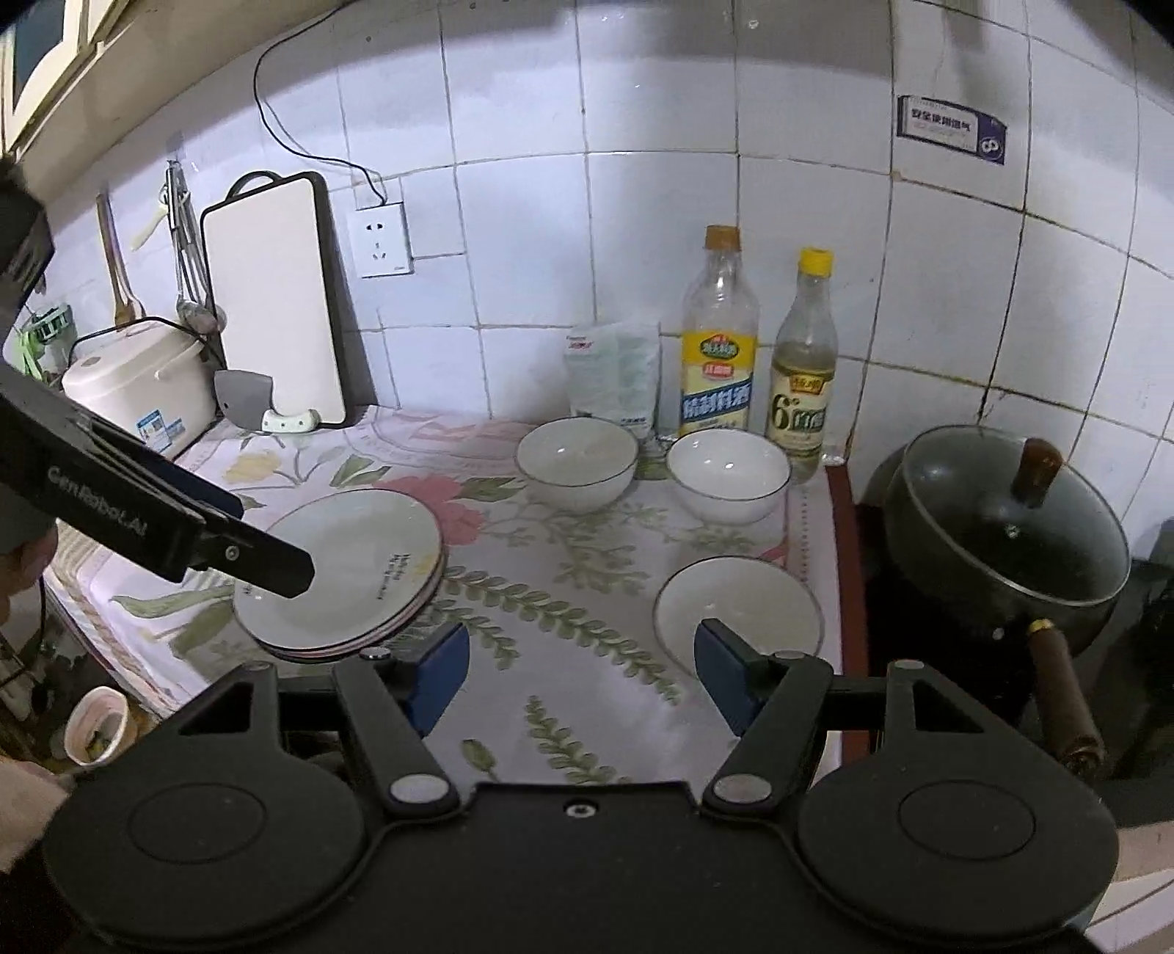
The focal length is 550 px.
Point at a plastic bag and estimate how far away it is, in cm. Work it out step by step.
Location: (613, 375)
Edge pixels: (567, 380), (659, 380)
Size in the image = 659 - 567 = 92 px
Real size: about 10.2 cm
Depth = focal length * real size / size in the image = 550 * 10.2 / 92 = 61.0 cm
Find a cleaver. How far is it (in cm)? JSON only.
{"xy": [246, 393], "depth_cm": 74.8}
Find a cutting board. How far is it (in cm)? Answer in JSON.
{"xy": [276, 294], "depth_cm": 65.1}
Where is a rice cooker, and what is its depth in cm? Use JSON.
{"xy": [133, 382], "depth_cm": 60.6}
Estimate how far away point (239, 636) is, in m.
0.440
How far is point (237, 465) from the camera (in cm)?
68.3
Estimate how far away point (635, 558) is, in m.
0.497
